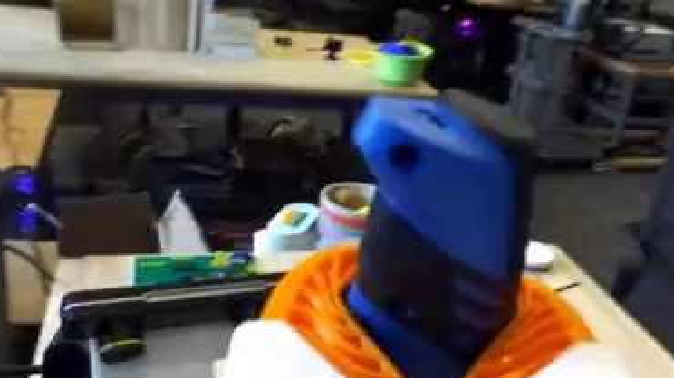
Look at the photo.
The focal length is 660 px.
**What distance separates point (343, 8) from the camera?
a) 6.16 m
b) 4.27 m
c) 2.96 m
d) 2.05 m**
b

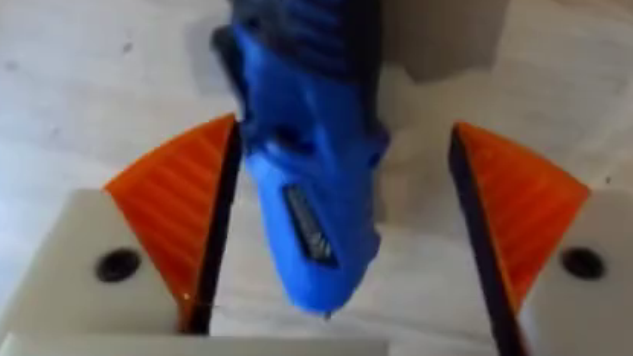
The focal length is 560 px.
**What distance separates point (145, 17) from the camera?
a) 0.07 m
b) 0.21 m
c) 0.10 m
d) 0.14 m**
b

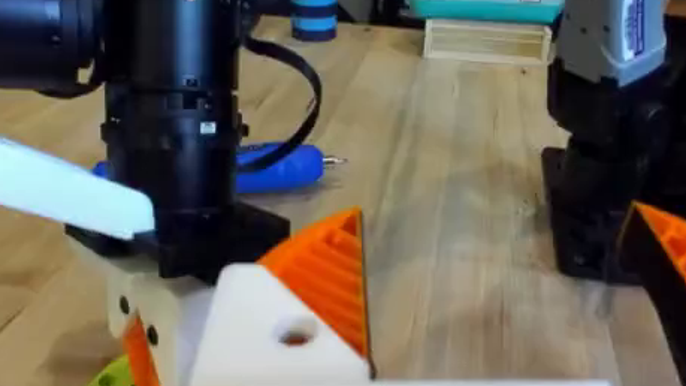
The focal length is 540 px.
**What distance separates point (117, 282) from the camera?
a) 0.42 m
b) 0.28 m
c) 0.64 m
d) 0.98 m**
b

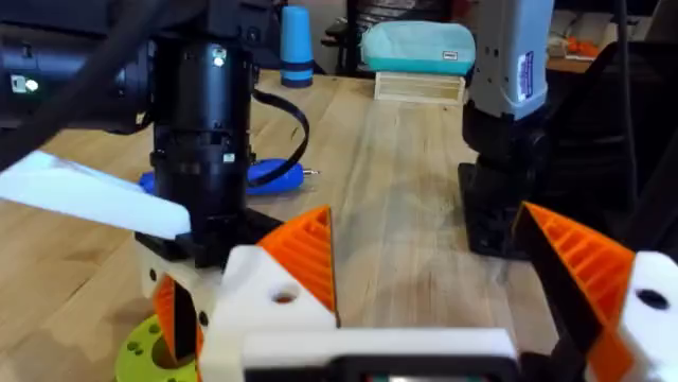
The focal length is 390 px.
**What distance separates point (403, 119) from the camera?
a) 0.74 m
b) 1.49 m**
a

